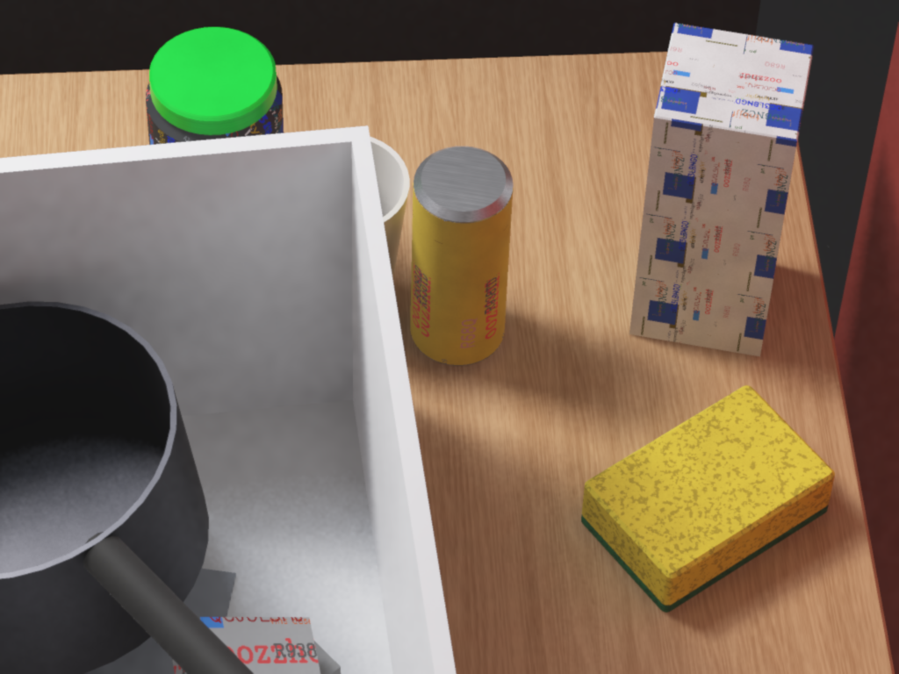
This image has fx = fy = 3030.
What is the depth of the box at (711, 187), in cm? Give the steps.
Real span ~ 7.4 cm
Edge pixels: (647, 177), (785, 200)
Span in the image = sqrt((785 - 647)**2 + (200 - 177)**2) = 140 px
Distance from the camera = focal length * real span / span in the image = 3030 * 7.4 / 140 = 160.2 cm
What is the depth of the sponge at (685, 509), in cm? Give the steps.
Real span ~ 12.0 cm
Edge pixels: (612, 556), (800, 437)
Span in the image = sqrt((800 - 612)**2 + (556 - 437)**2) = 222 px
Distance from the camera = focal length * real span / span in the image = 3030 * 12.0 / 222 = 163.8 cm
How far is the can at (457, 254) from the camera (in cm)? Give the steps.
Real span ~ 5.2 cm
Edge pixels: (412, 254), (509, 256)
Span in the image = sqrt((509 - 412)**2 + (256 - 254)**2) = 97 px
Distance from the camera = focal length * real span / span in the image = 3030 * 5.2 / 97 = 162.4 cm
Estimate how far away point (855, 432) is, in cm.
204.6
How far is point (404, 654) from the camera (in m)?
1.481
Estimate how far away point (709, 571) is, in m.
1.596
